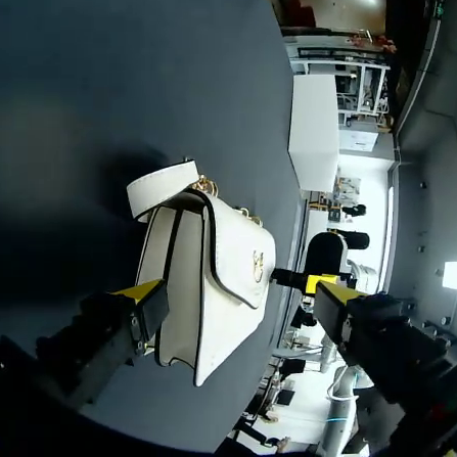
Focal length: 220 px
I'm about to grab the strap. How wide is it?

Just about 1.8 centimeters.

